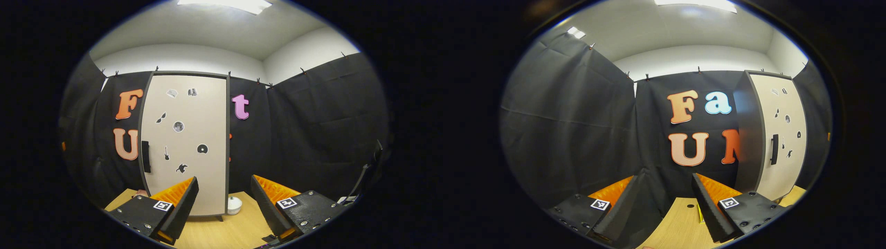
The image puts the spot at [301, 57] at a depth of 106.7 centimeters.
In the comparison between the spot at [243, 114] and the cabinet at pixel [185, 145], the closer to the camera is the cabinet at pixel [185, 145].
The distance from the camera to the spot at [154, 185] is 35.8 centimeters.
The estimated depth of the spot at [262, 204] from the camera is 9.1 centimeters.
